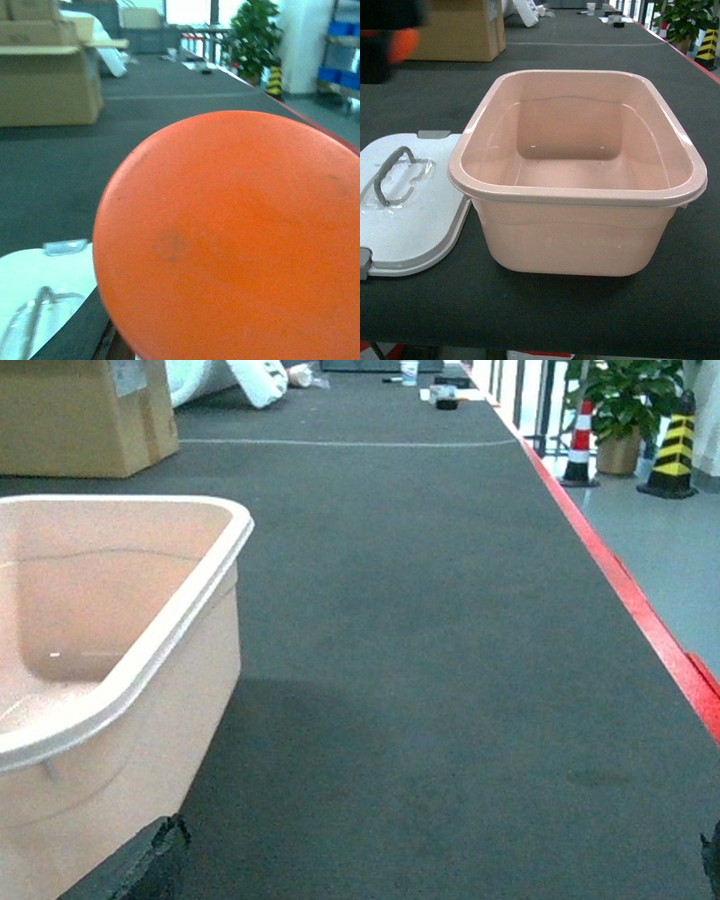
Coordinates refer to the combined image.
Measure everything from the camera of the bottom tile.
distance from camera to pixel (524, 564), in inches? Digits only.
33
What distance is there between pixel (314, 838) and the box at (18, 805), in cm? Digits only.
18
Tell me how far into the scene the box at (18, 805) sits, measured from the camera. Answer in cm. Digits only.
26
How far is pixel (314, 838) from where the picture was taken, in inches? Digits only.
15
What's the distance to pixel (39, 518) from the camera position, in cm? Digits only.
52
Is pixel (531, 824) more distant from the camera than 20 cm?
Yes
